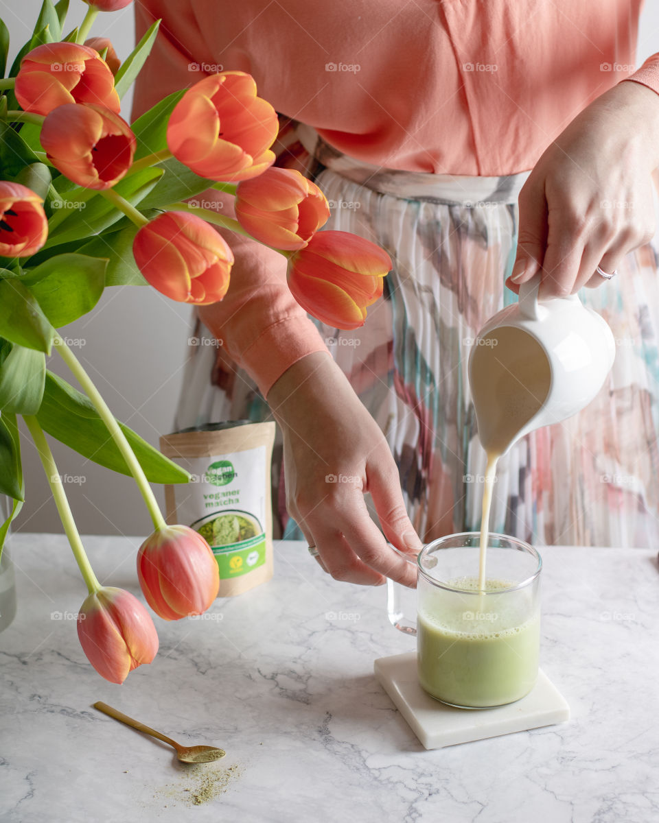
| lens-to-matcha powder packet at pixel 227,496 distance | 98.0 cm |
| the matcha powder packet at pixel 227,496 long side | 13.4 cm |
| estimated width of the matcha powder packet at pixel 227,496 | 8.4 cm |
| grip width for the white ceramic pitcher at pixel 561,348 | 9.2 cm |
